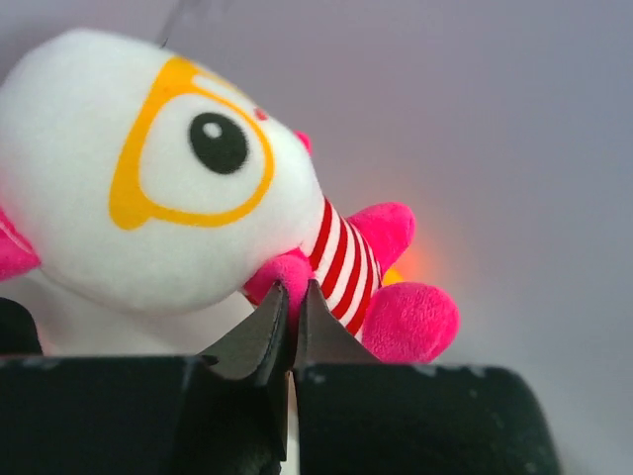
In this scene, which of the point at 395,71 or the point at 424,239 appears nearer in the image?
the point at 395,71

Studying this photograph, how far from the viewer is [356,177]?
0.306m

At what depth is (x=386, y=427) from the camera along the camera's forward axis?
0.100 ft

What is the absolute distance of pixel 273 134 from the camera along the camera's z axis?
13.6 centimetres

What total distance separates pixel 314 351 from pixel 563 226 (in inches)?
10.23

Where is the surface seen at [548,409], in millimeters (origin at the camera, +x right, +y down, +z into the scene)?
(284, 203, 466)

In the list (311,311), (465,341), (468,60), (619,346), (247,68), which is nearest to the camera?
(311,311)

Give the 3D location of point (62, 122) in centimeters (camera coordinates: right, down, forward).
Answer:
(-6.7, -3.2, 10.2)

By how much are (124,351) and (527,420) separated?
283 millimetres

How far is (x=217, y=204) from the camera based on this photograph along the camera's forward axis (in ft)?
0.389

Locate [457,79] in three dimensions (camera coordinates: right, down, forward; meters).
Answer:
(0.082, -0.093, 0.222)

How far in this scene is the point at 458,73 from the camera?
8.63 inches

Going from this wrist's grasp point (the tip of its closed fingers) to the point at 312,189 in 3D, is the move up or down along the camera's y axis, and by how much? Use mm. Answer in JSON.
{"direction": "up", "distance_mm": 37}

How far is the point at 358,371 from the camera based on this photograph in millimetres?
33

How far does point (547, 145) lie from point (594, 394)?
322 millimetres

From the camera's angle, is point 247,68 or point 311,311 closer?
point 311,311

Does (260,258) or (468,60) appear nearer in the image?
(260,258)

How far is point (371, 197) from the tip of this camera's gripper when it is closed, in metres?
0.182

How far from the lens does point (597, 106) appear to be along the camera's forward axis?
0.206 metres

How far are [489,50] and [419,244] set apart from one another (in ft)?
0.554

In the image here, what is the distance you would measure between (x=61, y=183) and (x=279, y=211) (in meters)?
0.063

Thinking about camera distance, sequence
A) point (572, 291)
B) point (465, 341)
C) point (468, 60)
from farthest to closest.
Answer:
point (465, 341)
point (572, 291)
point (468, 60)

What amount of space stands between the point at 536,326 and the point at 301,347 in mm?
351

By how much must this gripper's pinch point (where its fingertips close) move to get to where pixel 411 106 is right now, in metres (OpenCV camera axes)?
(0.066, -0.102, 0.094)

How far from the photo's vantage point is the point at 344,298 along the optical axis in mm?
161

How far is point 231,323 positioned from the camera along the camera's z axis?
31.9 cm

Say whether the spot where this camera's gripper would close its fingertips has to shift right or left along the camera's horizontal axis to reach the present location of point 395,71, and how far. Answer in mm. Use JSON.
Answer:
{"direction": "right", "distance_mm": 53}
